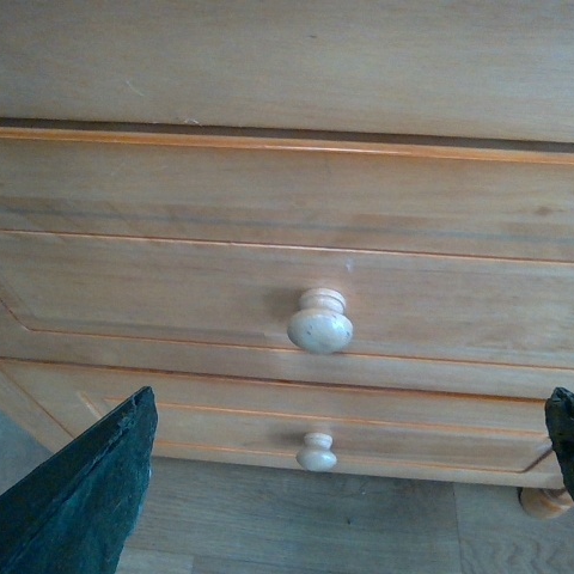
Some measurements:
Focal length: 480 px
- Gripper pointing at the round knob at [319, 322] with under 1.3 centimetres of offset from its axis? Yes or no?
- no
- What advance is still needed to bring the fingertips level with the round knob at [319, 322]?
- about 7.0 centimetres
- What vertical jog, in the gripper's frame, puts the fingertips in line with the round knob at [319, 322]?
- down: 2.7 centimetres
